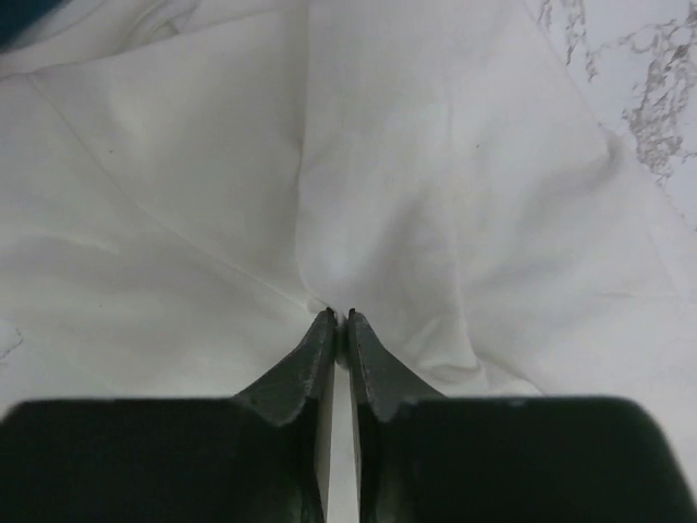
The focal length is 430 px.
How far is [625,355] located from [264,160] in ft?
0.58

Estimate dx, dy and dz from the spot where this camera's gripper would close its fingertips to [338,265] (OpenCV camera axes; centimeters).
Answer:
(-0.1, -2.0, 1.0)

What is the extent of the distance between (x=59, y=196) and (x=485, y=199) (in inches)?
6.44

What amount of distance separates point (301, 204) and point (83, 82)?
88mm

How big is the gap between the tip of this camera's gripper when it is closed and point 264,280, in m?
0.04

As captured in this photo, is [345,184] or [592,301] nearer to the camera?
[345,184]

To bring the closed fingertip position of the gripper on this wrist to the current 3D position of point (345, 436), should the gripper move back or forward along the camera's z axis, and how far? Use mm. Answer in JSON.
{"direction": "forward", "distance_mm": 24}

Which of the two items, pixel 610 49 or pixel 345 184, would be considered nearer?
pixel 345 184

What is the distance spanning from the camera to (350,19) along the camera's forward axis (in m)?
0.16

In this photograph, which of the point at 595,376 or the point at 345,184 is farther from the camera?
the point at 595,376

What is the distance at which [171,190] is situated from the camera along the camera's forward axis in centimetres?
16.5

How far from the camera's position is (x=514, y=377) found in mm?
180

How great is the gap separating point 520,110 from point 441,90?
0.117 ft

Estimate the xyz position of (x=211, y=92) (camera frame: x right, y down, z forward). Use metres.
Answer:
(-0.052, -0.066, 0.163)

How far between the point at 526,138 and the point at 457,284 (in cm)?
6.9

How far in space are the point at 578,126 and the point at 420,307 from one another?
0.338 ft

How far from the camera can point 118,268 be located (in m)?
0.16

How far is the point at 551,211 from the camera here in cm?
17.5

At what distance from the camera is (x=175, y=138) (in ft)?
0.53

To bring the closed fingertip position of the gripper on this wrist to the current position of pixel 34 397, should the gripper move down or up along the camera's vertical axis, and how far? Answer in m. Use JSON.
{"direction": "down", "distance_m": 0.036}

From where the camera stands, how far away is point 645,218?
18.3cm

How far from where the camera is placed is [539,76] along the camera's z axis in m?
0.17

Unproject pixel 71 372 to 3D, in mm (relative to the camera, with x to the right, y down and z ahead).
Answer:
(-116, 46, 178)

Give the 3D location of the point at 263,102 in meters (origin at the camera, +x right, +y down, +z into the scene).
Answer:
(-0.033, -0.062, 0.165)

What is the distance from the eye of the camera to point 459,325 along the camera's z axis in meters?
0.16
